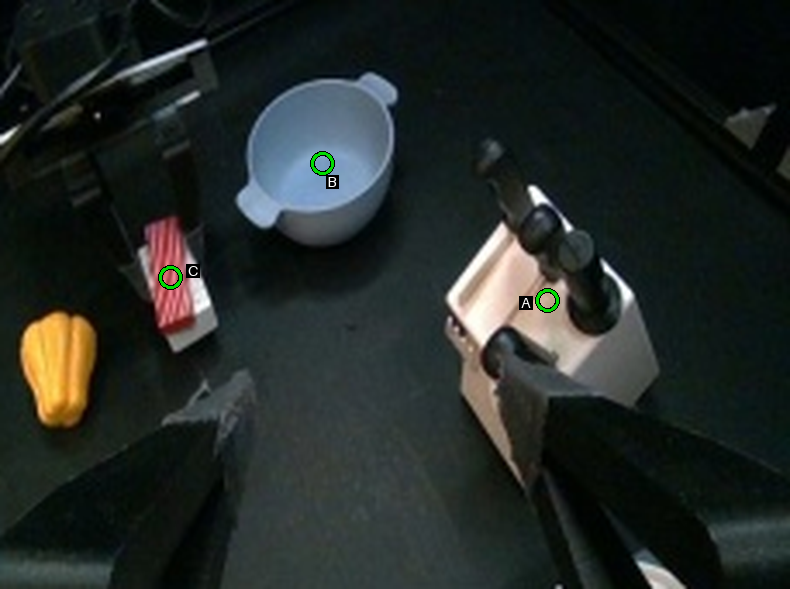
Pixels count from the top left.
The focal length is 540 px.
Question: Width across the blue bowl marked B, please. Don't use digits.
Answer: Thirteen centimetres.

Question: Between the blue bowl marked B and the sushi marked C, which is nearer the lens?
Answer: The sushi.

